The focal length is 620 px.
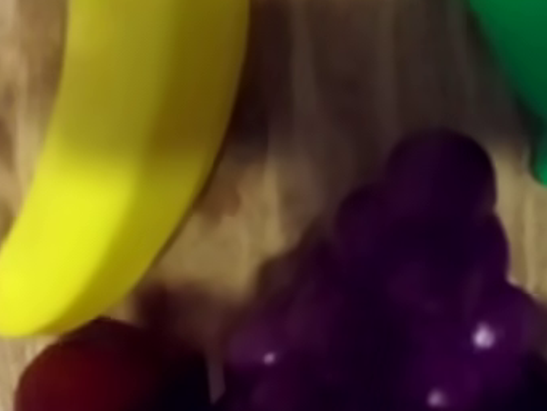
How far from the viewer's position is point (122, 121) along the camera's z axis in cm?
12.3

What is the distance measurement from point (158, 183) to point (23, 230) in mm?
43

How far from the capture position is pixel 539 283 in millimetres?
145

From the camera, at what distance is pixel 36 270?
5.86 inches

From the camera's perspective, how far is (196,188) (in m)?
0.147

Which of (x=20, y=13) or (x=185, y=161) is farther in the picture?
(x=20, y=13)

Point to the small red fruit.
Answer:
[84,392]

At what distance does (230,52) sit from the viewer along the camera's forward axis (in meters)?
0.131

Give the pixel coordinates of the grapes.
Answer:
(397, 310)

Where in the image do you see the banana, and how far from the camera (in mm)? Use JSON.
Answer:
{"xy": [124, 118], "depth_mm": 122}

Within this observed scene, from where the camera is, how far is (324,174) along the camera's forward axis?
152 millimetres

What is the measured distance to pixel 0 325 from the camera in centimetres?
16.2

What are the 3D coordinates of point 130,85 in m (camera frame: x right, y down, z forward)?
(-0.028, -0.024, 0.119)

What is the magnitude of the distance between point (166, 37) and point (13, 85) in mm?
76

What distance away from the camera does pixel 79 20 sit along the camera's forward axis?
117 millimetres

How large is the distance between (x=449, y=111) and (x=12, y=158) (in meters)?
0.126

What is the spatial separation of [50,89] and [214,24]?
65 millimetres

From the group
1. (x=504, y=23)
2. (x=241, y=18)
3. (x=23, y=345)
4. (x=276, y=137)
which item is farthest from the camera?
(x=23, y=345)

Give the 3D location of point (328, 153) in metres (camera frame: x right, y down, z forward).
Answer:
(0.013, -0.013, 0.150)

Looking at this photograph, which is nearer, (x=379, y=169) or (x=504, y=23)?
(x=504, y=23)
